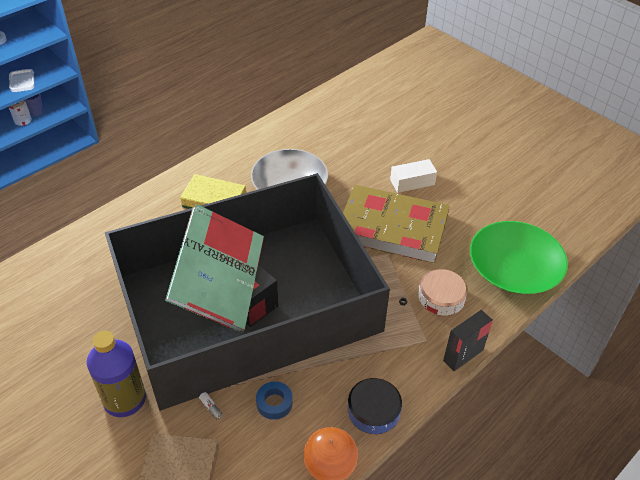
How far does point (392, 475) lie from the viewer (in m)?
1.993

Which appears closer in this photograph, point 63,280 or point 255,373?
point 255,373

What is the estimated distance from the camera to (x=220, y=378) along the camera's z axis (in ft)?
3.846

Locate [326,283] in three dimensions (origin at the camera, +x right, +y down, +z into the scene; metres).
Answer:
(0.012, 0.080, 1.344)

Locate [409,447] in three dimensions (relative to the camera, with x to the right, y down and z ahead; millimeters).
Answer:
(250, 580, 2049)

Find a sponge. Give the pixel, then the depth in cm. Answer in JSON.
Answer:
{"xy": [208, 191], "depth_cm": 147.0}

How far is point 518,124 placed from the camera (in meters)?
1.672

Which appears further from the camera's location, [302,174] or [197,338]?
[302,174]

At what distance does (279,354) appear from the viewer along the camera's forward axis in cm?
119.3

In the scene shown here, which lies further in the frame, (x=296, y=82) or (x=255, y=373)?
(x=296, y=82)

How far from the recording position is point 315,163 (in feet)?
5.027

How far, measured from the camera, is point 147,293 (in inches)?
52.08

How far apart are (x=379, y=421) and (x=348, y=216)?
0.445 metres

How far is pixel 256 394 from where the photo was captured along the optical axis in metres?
1.171

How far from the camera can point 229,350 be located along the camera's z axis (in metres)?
1.128

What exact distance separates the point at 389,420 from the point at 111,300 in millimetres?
545

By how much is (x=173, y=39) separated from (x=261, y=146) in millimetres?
2025

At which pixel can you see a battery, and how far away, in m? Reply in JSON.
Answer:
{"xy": [211, 406], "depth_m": 1.161}

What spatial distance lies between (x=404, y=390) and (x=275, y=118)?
0.747m
